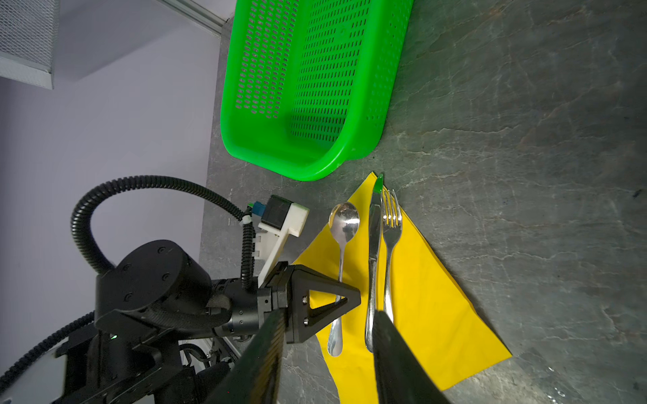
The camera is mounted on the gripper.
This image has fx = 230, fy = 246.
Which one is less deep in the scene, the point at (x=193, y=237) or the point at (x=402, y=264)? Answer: The point at (x=402, y=264).
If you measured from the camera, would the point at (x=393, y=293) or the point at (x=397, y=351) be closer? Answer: The point at (x=397, y=351).
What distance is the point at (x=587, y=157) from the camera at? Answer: Around 159 millimetres.
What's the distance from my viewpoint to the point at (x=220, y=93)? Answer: Around 617 millimetres.
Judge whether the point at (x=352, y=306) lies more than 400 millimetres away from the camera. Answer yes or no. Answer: No.
